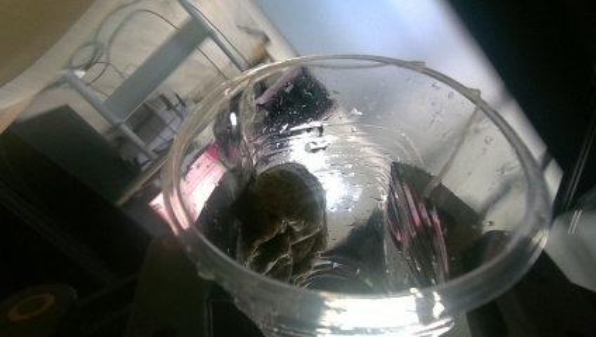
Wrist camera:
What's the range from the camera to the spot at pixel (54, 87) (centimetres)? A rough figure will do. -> Maybe 167 cm.
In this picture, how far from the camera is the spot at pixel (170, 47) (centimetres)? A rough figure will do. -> About 170 cm.
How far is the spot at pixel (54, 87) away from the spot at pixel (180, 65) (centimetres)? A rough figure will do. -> Around 68 cm, point to point.
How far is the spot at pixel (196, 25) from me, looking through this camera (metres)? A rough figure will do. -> Around 1.67 m.
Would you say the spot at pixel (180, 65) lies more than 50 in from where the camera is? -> yes
